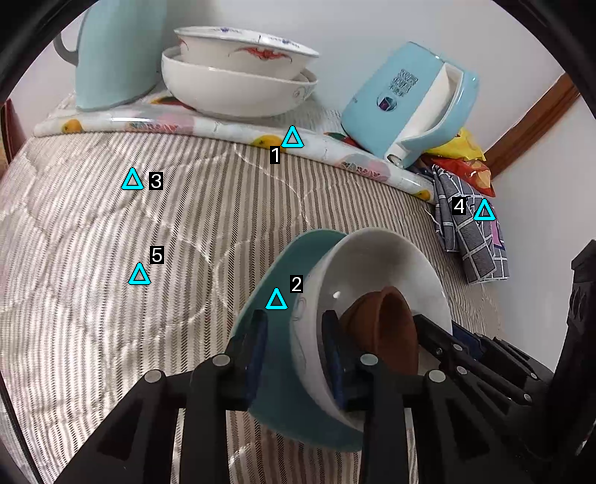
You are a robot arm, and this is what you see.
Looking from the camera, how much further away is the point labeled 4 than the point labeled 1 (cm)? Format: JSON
{"result_cm": 9.6}
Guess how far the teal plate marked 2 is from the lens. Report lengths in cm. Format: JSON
{"result_cm": 12.9}
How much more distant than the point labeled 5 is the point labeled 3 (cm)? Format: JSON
{"result_cm": 2.2}
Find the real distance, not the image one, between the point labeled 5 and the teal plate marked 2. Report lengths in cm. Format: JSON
{"result_cm": 10.2}
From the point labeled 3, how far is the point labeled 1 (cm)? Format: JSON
{"result_cm": 17.1}
